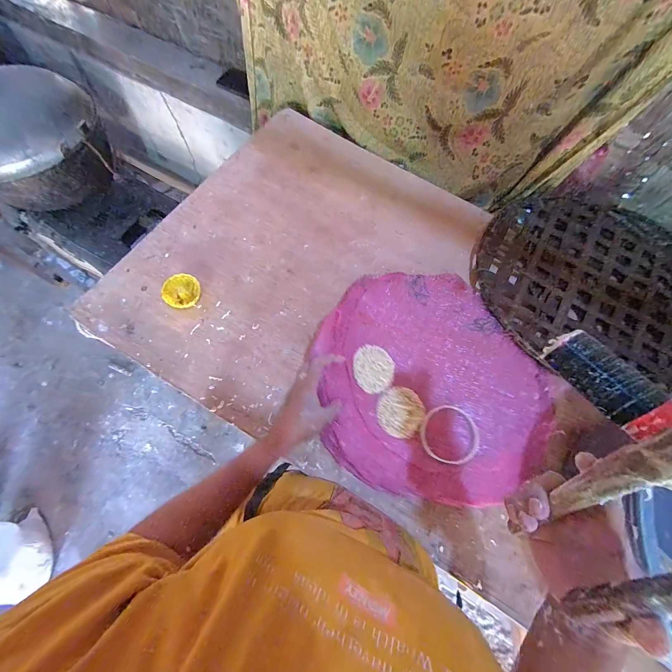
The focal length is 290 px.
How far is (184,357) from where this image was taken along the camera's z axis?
506mm

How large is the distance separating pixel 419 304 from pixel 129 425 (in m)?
1.485

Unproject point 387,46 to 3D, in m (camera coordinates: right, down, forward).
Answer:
(0.098, -0.558, 0.563)

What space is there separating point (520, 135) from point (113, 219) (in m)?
1.256

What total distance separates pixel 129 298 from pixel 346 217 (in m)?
0.449

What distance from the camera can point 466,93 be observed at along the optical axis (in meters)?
0.562

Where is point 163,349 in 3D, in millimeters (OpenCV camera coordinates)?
(-299, 24, 509)

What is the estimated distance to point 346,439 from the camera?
0.457 m

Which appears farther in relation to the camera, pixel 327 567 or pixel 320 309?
pixel 320 309

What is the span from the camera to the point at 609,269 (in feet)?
1.987

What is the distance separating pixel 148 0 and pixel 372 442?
140.9 centimetres

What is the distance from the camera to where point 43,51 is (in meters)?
1.138

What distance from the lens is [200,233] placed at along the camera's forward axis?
1.913 feet

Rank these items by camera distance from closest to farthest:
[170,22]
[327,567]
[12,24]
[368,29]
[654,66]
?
[327,567], [654,66], [368,29], [170,22], [12,24]

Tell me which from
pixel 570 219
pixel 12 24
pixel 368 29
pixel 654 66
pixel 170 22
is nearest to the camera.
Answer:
pixel 654 66

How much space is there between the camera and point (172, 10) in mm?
856

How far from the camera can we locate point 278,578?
0.738 ft

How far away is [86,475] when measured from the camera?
4.231ft

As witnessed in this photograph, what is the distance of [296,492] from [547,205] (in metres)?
0.786

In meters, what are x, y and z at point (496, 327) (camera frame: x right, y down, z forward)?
(0.298, -0.015, 0.543)

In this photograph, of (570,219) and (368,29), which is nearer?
(368,29)

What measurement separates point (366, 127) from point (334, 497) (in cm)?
77.3

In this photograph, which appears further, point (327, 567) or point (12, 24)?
point (12, 24)
